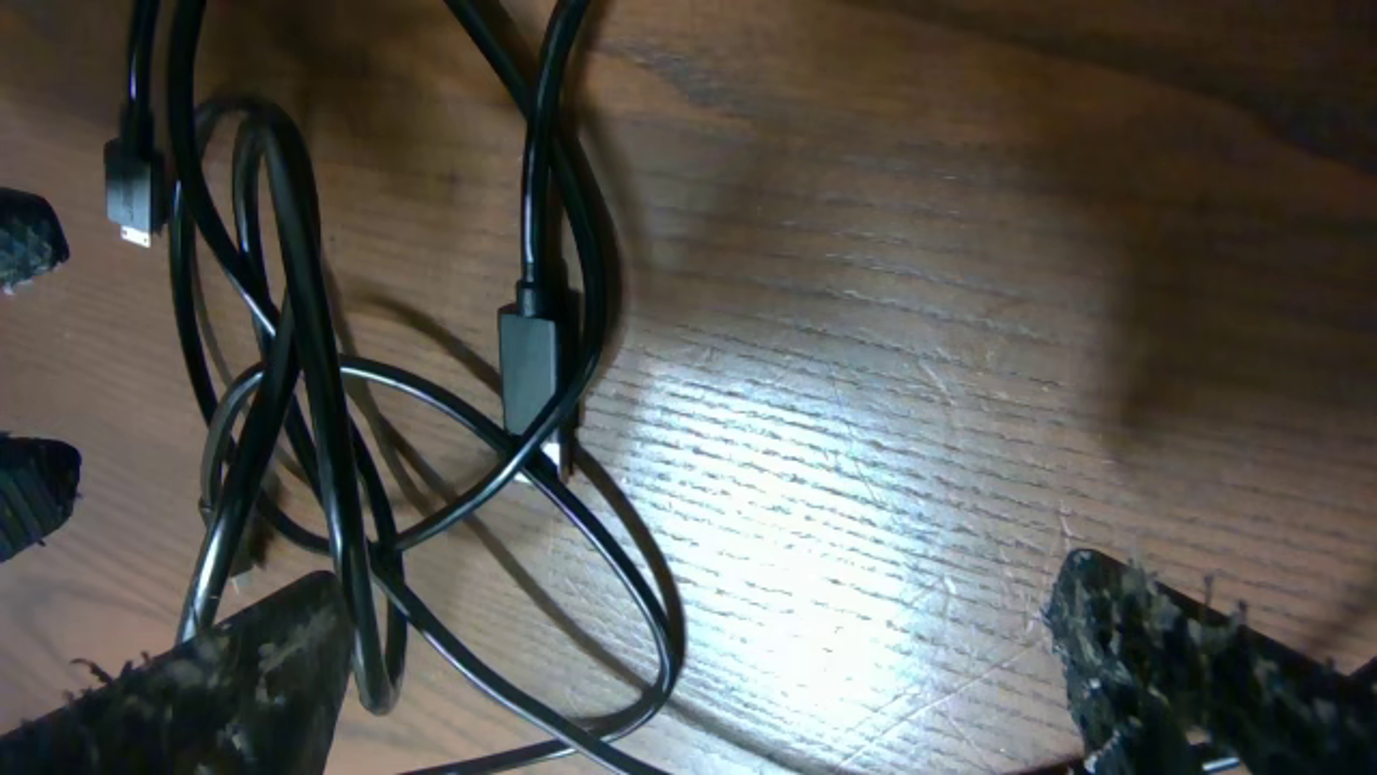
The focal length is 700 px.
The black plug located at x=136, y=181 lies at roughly 16cm from the camera.
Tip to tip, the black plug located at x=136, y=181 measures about 3cm.
